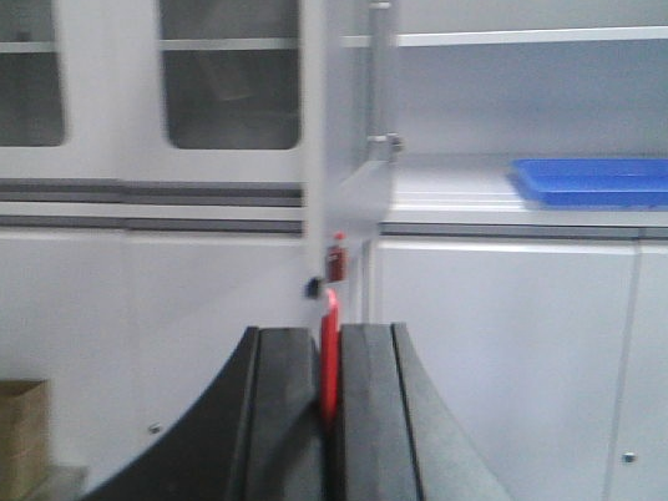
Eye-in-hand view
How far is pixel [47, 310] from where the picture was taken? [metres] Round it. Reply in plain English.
Seen from the camera, pixel [47, 310] lies at a depth of 1.16 metres.
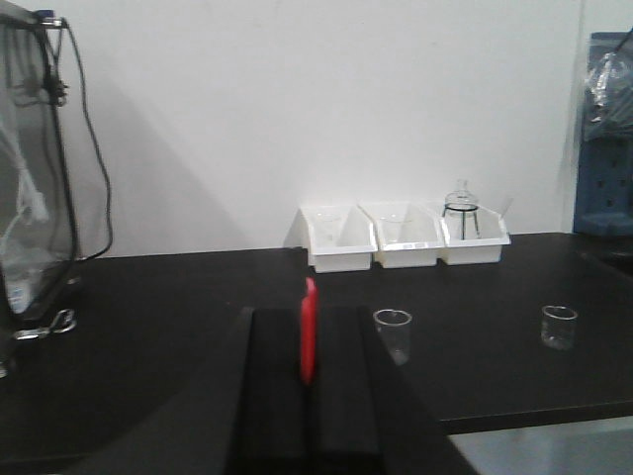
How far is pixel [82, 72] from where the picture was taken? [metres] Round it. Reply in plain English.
Seen from the camera, pixel [82, 72] lies at a depth of 1.15 metres.
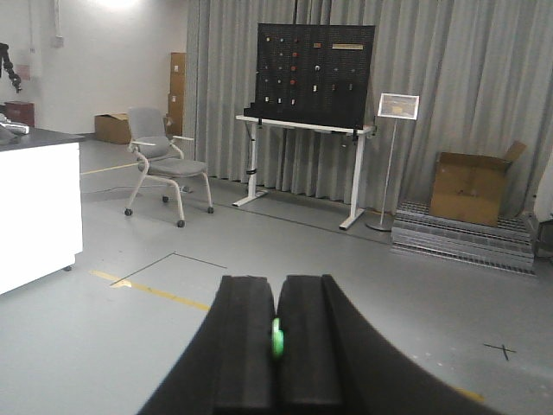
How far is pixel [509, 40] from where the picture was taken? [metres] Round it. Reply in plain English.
Seen from the camera, pixel [509, 40] lies at a depth of 3.41 metres.
